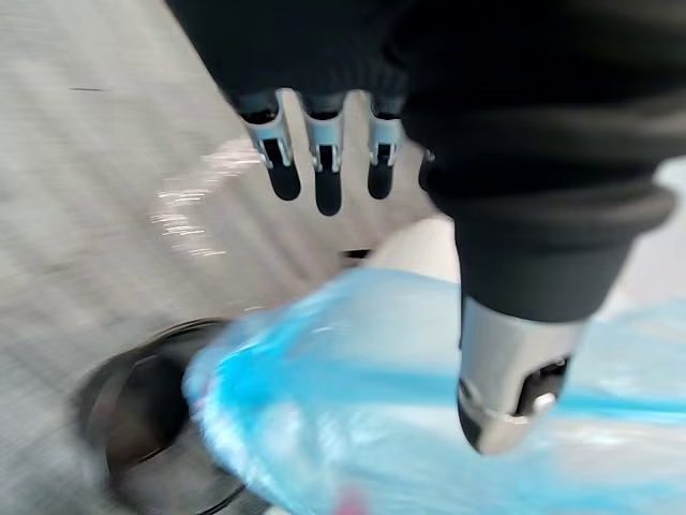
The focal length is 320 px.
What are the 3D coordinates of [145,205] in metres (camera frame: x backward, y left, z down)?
(-0.629, 0.403, -0.120)

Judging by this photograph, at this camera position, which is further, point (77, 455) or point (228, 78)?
point (77, 455)

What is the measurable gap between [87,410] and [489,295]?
2.052 feet

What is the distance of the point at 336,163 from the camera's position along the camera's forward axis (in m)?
0.161

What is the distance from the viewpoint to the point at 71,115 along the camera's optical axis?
570 millimetres

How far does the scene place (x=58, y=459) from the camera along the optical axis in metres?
0.444

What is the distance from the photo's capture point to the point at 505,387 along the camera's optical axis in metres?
0.072

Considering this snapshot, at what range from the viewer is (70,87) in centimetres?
57.9

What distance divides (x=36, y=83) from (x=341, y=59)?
30.22 inches

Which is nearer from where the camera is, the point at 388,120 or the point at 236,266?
the point at 388,120

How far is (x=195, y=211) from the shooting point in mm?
709

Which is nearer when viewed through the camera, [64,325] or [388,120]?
[388,120]

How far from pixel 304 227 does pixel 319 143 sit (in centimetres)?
83.6

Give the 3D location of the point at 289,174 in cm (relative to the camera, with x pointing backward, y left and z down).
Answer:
(-17.0, 3.3, -4.9)

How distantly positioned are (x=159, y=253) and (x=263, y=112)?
610mm

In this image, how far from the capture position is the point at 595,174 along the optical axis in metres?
0.045

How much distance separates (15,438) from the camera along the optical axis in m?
0.417
